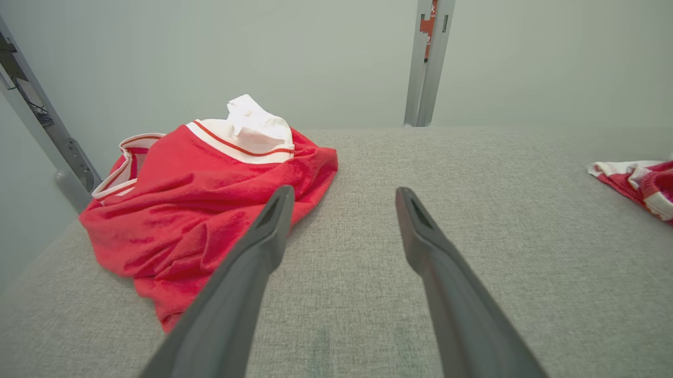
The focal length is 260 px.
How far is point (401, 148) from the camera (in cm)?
33.1
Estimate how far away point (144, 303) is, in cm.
17.4
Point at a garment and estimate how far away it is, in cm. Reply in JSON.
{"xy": [181, 197], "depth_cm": 17.9}
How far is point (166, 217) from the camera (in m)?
0.18
